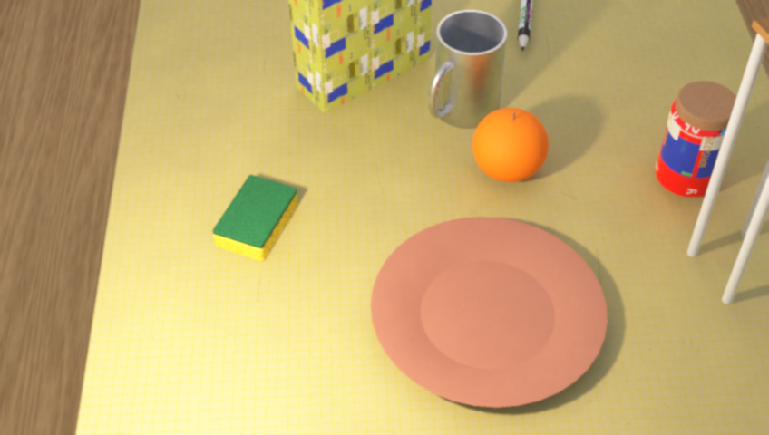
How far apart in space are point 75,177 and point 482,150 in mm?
1311

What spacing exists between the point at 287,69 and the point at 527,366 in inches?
20.29

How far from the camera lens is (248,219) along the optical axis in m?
1.170

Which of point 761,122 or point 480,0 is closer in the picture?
point 761,122

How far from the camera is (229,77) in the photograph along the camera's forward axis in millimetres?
1361

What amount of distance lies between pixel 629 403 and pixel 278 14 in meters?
0.699

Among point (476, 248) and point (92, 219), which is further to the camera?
point (92, 219)

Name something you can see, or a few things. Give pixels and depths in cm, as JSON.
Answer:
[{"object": "mug", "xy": [467, 73], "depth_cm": 123.6}, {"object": "jar", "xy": [694, 138], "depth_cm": 115.5}]

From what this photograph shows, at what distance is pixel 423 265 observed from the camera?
115.1 centimetres

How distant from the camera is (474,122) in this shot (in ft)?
4.243

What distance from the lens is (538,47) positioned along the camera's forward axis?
139.7 centimetres

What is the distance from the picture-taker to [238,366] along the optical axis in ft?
3.545

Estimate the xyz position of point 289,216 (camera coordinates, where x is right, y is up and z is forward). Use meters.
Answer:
(-0.104, 0.001, 1.203)

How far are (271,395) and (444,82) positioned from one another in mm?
424

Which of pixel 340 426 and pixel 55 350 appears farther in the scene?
pixel 55 350

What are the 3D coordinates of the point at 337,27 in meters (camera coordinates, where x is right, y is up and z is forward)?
(-0.053, 0.214, 1.237)

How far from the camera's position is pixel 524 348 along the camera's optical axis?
1.089 meters

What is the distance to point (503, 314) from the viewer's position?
1.116 metres
